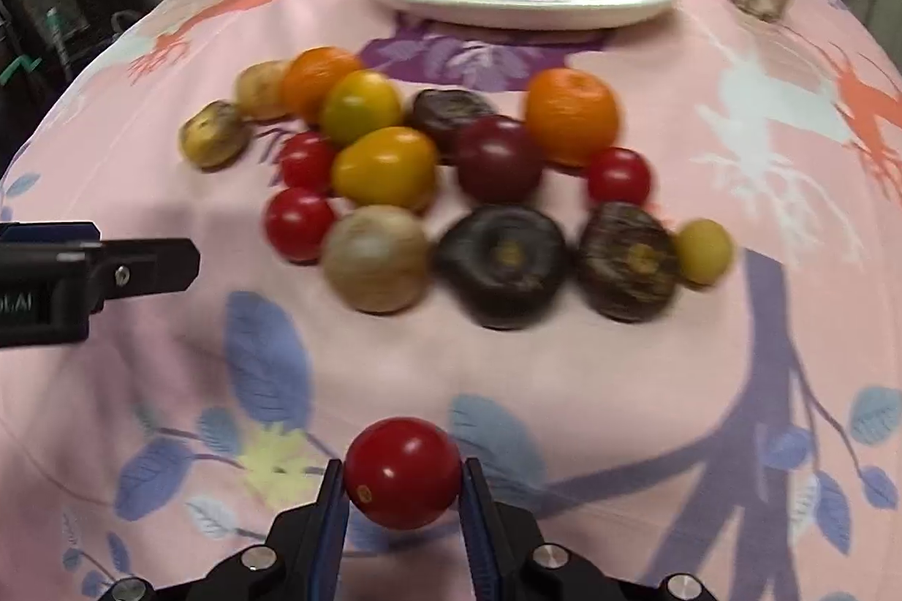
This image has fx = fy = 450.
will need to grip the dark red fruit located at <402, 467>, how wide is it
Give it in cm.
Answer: approx. 2.9cm
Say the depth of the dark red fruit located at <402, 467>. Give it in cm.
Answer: approx. 10.7cm
